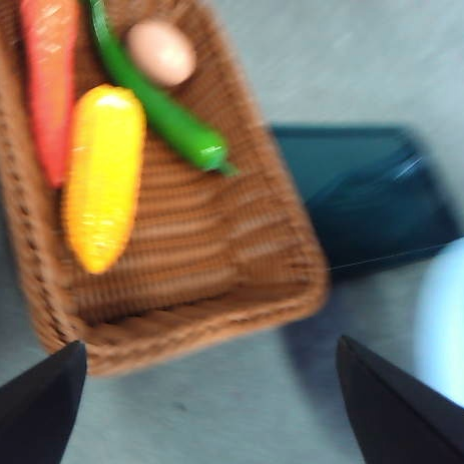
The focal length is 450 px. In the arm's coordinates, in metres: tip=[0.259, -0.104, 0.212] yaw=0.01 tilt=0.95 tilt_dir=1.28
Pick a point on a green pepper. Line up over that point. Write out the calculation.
Green pepper: at (160, 105)
Where the gripper would land: (92, 441)
Offset right in the picture ~ 0.015 m
Offset up in the picture ~ 0.242 m
Picture right, in the arm's axes = (cos(yaw), sin(yaw)) = (cos(0.01), sin(0.01)) = (1.000, 0.010)
Picture up, in the arm's axes = (-sin(yaw), cos(yaw)) = (-0.010, 1.000)
Move = offset right * picture right + offset up * picture up = 0.015 * (1.000, 0.010) + 0.242 * (-0.010, 1.000) = (0.013, 0.242) m
Target = tip + move = (0.259, -0.104) + (0.013, 0.242) = (0.272, 0.138) m
Distance to move = sqrt(0.013**2 + 0.242**2) = 0.242 m
Lined up before moving (within 0.02 m)? 0.242 >= 0.02, so no
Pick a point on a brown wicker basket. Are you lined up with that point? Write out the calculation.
Brown wicker basket: at (215, 301)
Where the gripper would land: (92, 441)
Offset right in the picture ~ 0.074 m
Offset up in the picture ~ 0.094 m
Picture right, in the arm's axes = (cos(yaw), sin(yaw)) = (cos(0.01), sin(0.01)) = (1.000, 0.010)
Picture up, in the arm's axes = (-sin(yaw), cos(yaw)) = (-0.010, 1.000)
Move = offset right * picture right + offset up * picture up = 0.074 * (1.000, 0.010) + 0.094 * (-0.010, 1.000) = (0.073, 0.095) m
Target = tip + move = (0.259, -0.104) + (0.073, 0.095) = (0.332, -0.009) m
Distance to move = sqrt(0.073**2 + 0.095**2) = 0.120 m
Lined up (within 0.02 m)? 0.120 >= 0.02, so no
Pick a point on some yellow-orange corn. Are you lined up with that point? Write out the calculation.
Yellow-orange corn: at (102, 175)
Where the gripper would land: (92, 441)
Offset right in the picture ~ -0.024 m, ignoring height (the point only appears right of the landing spot because of the viewpoint)
Offset up in the picture ~ 0.148 m
Picture right, in the arm's axes = (cos(yaw), sin(yaw)) = (cos(0.01), sin(0.01)) = (1.000, 0.010)
Picture up, in the arm's axes = (-sin(yaw), cos(yaw)) = (-0.010, 1.000)
Move = offset right * picture right + offset up * picture up = -0.024 * (1.000, 0.010) + 0.148 * (-0.010, 1.000) = (-0.025, 0.148) m
Target = tip + move = (0.259, -0.104) + (-0.025, 0.148) = (0.234, 0.044) m
Distance to move = sqrt((-0.025)**2 + 0.148**2) = 0.150 m
Lined up (within 0.02 m)? 0.150 >= 0.02, so no
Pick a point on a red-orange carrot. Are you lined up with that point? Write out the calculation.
Red-orange carrot: at (50, 71)
Where the gripper would land: (92, 441)
Offset right in the picture ~ -0.068 m
Offset up in the picture ~ 0.223 m
Picture right, in the arm's axes = (cos(yaw), sin(yaw)) = (cos(0.01), sin(0.01)) = (1.000, 0.010)
Picture up, in the arm's axes = (-sin(yaw), cos(yaw)) = (-0.010, 1.000)
Move = offset right * picture right + offset up * picture up = -0.068 * (1.000, 0.010) + 0.223 * (-0.010, 1.000) = (-0.070, 0.222) m
Target = tip + move = (0.259, -0.104) + (-0.070, 0.222) = (0.189, 0.118) m
Distance to move = sqrt((-0.070)**2 + 0.222**2) = 0.233 m
Lined up (within 0.02 m)? 0.233 >= 0.02, so no
